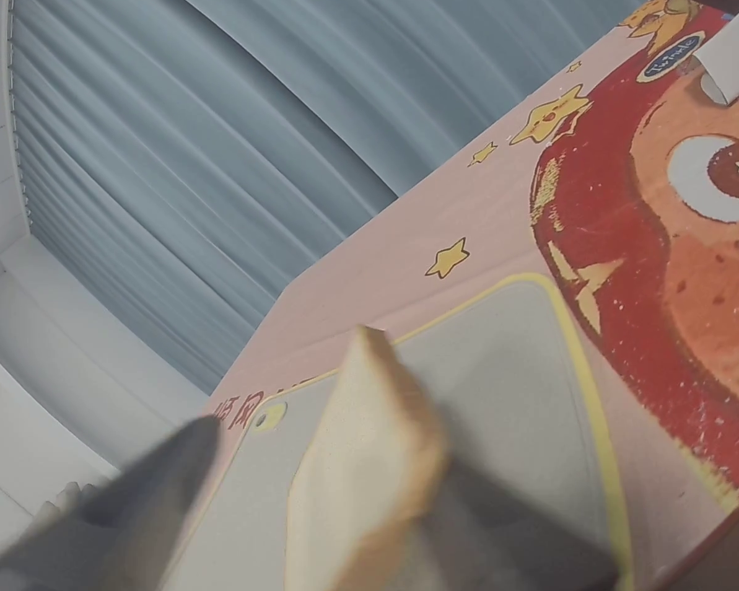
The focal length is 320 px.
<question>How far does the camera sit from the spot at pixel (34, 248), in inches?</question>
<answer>85.2 in</answer>
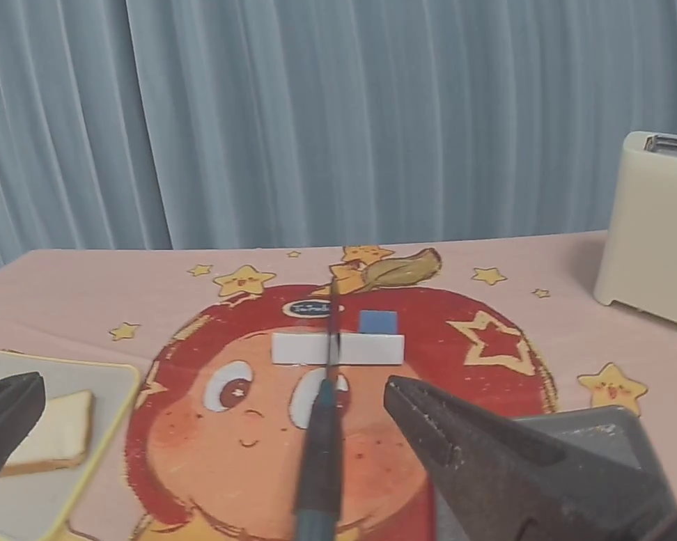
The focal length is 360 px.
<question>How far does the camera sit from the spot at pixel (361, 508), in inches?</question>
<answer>8.7 in</answer>
